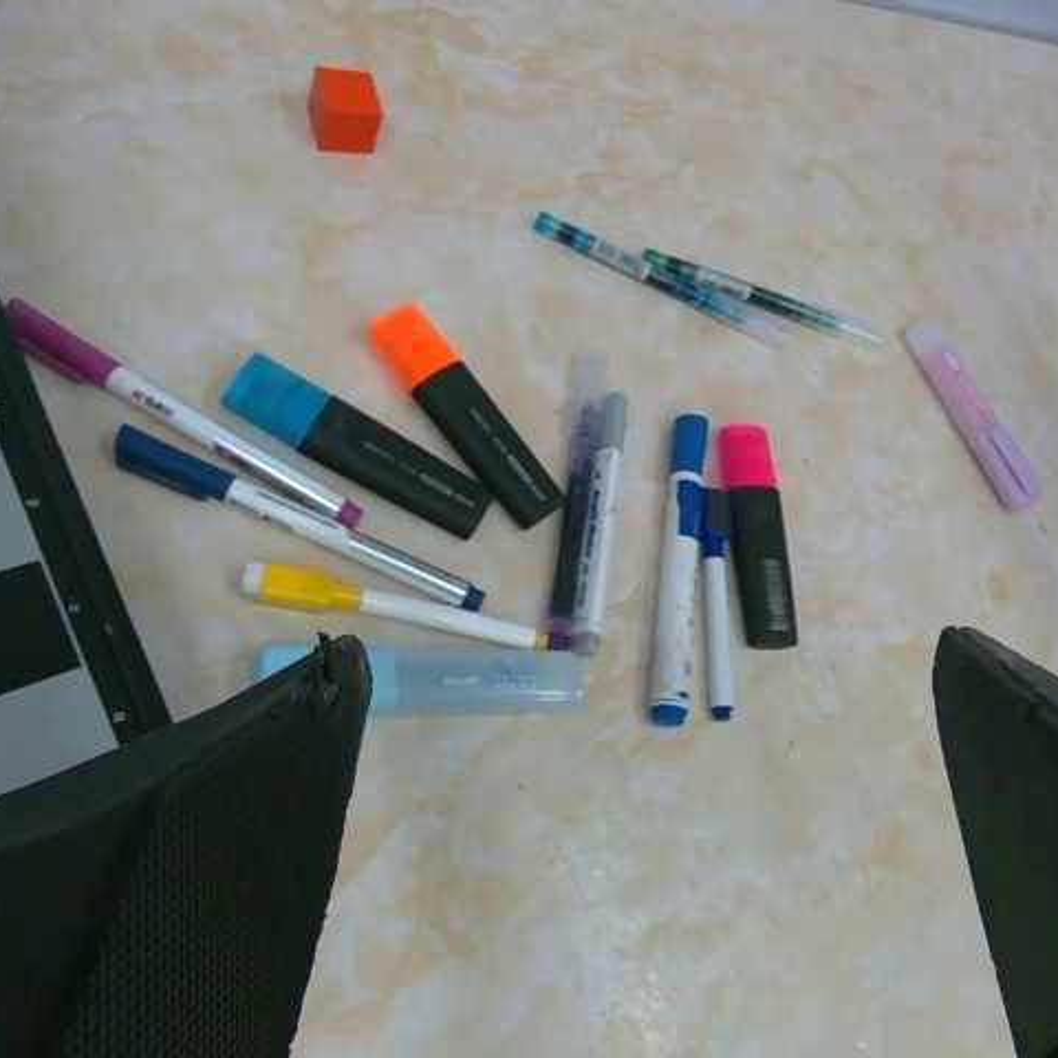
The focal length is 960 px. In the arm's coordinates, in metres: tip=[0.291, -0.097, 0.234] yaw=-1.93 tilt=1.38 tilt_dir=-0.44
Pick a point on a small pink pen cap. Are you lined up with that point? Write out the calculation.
Small pink pen cap: pixel (1008, 468)
Where the gripper would land, going straight down: (400, 860)
Gap right in the picture ≈ 0.294 m
Gap up in the picture ≈ 0.223 m
Picture right, in the arm's axes = (cos(yaw), sin(yaw)) = (cos(-1.93), sin(-1.93)) = (-0.352, -0.936)
Picture up, in the arm's axes = (-sin(yaw), cos(yaw)) = (0.936, -0.352)
Move = gap right × picture right + gap up × picture up = 0.294 × (-0.352, -0.936) + 0.223 × (0.936, -0.352) = (0.105, -0.354) m
Goal = tip + move = (0.291, -0.097) + (0.105, -0.354) = (0.396, -0.451) m
Length of the move = √(0.105² + (-0.354)²) = 0.369 m
Lined up (within 0.02 m)? 0.369 ≥ 0.02, so no
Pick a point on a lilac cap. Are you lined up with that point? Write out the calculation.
Lilac cap: pixel (67, 353)
Where the gripper would land, going straight down: (400, 860)
Gap right in the picture ≈ -0.143 m
Gap up in the picture ≈ 0.158 m
Picture right, in the arm's axes = (cos(yaw), sin(yaw)) = (cos(-1.93), sin(-1.93)) = (-0.352, -0.936)
Picture up, in the arm's axes = (-sin(yaw), cos(yaw)) = (0.936, -0.352)
Move = gap right × picture right + gap up × picture up = -0.143 × (-0.352, -0.936) + 0.158 × (0.936, -0.352) = (0.198, 0.078) m
Goal = tip + move = (0.291, -0.097) + (0.198, 0.078) = (0.489, -0.019) m
Length of the move = √(0.198² + 0.078²) = 0.213 m
Lined up (within 0.02 m)? 0.213 ≥ 0.02, so no
